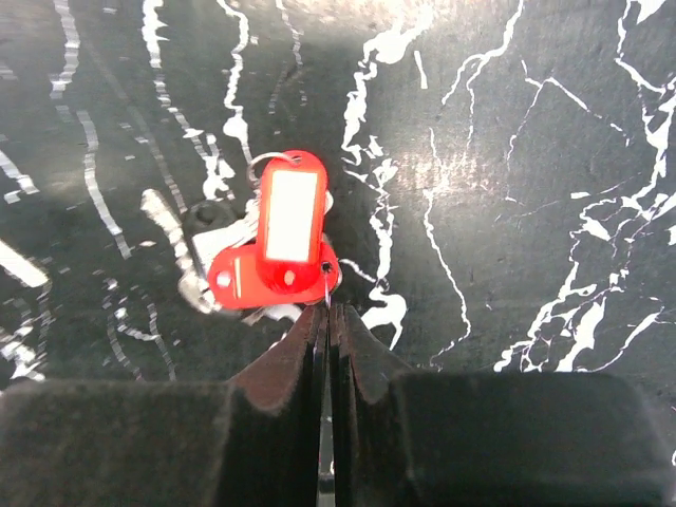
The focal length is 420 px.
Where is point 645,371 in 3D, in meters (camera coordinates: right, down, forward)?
(0.140, 0.052, 0.188)

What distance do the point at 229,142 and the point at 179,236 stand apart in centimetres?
4.2

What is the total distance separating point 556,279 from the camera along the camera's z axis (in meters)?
0.166

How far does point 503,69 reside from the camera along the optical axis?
0.132m

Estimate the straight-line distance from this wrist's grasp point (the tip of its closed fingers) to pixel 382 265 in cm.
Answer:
3.2

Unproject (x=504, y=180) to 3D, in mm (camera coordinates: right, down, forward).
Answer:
(59, -28, 148)

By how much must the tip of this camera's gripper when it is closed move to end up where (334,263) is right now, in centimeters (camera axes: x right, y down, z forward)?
(0.6, -1.5, 0.6)

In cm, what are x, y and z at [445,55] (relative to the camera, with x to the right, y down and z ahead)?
(3.4, -6.4, 13.1)

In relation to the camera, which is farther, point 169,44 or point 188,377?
point 188,377

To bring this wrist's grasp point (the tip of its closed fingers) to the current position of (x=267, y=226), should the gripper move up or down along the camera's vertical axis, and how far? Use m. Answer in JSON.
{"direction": "up", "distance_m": 0.027}

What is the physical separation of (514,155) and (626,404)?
128mm

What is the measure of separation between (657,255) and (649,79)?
68mm

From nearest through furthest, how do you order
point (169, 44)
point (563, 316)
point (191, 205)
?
point (169, 44)
point (191, 205)
point (563, 316)

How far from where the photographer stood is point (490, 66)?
0.433 ft

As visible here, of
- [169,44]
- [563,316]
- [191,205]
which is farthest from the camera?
[563,316]

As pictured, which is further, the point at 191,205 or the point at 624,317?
the point at 624,317

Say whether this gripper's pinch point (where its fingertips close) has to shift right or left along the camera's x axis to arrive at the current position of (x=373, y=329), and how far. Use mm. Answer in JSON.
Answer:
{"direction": "right", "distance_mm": 23}

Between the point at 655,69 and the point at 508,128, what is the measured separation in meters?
0.048

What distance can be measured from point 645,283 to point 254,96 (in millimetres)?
168

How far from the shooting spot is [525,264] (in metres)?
0.163

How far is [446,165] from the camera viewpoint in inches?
5.74

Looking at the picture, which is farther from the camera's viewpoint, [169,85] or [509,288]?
[509,288]

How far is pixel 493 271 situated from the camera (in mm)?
165

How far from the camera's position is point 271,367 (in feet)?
0.286

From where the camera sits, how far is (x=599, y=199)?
15.2 cm

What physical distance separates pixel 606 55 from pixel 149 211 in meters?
0.164

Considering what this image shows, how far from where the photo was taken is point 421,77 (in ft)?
0.438
